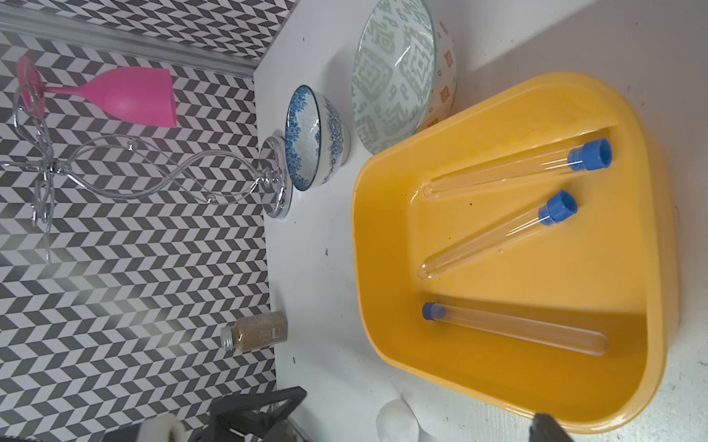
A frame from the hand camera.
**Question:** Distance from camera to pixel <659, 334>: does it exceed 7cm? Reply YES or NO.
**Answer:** YES

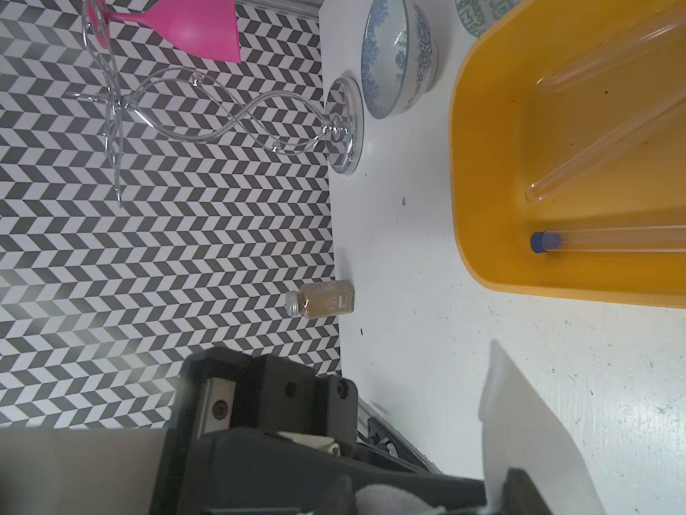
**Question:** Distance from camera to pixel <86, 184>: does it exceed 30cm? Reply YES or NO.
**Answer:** YES

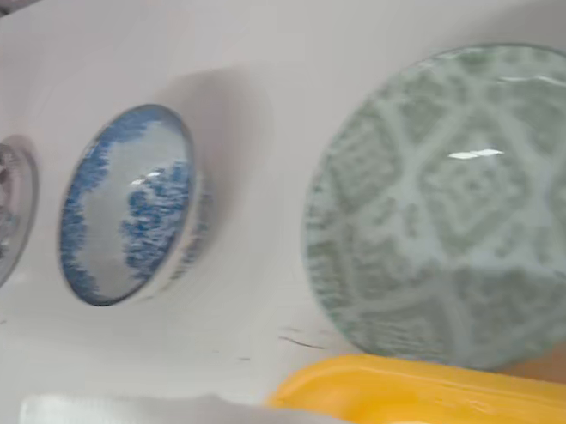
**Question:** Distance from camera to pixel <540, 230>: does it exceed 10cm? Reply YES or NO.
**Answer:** YES

